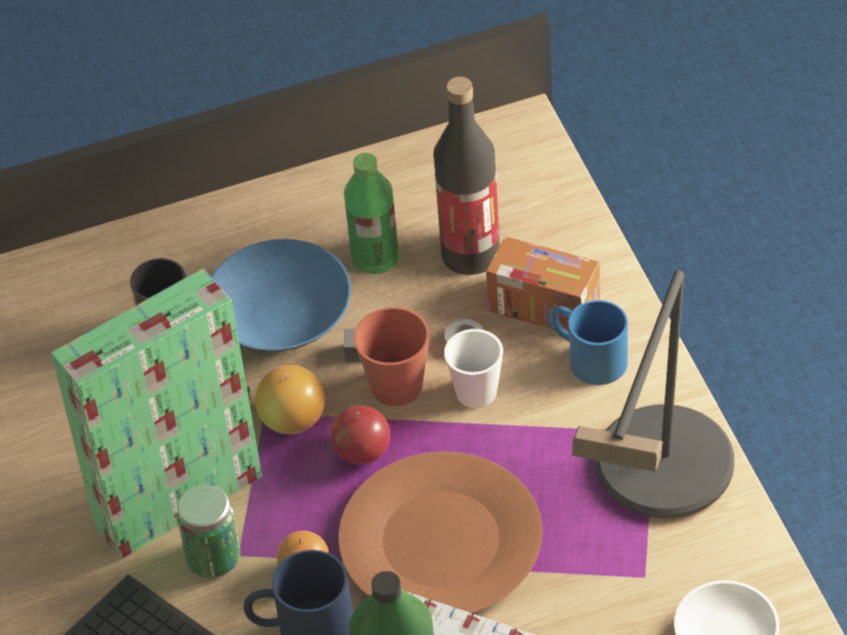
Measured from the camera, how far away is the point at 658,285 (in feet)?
15.21

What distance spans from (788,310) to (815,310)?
46mm

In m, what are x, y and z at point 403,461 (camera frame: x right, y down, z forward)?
(-0.024, 0.172, 3.260)

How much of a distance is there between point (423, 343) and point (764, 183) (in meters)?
1.60

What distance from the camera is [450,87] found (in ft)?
10.70

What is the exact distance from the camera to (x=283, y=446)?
3.31 metres

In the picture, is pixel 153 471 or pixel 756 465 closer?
pixel 153 471

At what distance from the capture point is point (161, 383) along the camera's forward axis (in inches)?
119.93

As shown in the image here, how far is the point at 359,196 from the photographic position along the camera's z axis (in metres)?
3.38

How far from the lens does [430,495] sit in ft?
10.63

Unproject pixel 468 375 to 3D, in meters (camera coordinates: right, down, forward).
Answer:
(0.053, 0.069, 3.264)

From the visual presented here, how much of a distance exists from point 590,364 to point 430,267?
0.28 metres

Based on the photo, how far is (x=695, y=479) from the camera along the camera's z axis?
3.21m

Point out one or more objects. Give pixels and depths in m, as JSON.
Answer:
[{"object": "plate", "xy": [443, 529], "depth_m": 3.206}]

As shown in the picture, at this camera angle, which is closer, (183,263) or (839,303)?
(183,263)

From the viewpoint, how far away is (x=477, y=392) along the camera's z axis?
3295 millimetres

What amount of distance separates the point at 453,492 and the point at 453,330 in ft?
0.79

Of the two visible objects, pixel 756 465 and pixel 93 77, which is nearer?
pixel 756 465
